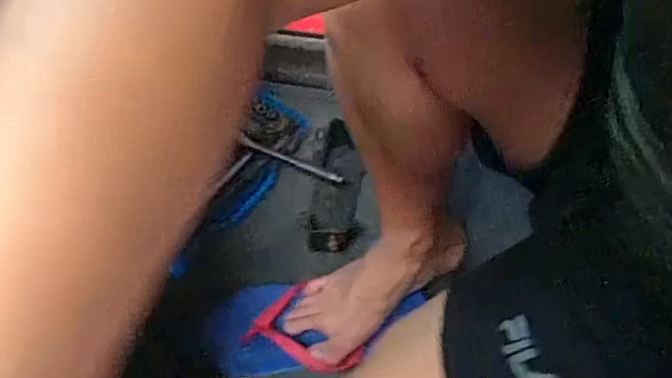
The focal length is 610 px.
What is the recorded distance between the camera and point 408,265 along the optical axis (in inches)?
28.02

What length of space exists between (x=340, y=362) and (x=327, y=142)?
338mm

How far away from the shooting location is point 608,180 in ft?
1.854

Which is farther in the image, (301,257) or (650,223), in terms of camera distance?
(301,257)

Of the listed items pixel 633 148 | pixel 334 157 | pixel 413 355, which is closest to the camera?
pixel 633 148

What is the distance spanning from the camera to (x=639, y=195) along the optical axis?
56.3 cm

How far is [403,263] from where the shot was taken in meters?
0.712

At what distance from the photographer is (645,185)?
557 mm

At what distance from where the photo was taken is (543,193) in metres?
0.581

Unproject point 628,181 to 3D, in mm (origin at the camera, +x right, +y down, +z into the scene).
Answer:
(270, -7, 560)

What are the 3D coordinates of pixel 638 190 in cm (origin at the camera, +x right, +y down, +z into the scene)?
(27.9, 0.1, 56.1)

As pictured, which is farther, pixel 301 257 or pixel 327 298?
pixel 301 257

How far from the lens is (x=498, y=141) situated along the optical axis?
55.1 centimetres

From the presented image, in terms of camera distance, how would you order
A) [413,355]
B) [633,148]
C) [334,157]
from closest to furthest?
1. [633,148]
2. [413,355]
3. [334,157]

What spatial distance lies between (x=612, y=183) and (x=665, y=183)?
0.144 feet

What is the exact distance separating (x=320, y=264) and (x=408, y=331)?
26.3 cm

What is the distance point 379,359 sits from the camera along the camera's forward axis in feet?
2.093

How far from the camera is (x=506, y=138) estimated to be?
0.549m

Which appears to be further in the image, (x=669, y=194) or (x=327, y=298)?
(x=327, y=298)

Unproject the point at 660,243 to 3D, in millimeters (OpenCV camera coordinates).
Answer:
(304, 51, 569)

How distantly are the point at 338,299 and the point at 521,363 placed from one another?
29.9cm

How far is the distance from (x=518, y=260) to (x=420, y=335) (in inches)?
4.96

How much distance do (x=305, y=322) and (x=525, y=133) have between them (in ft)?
1.230
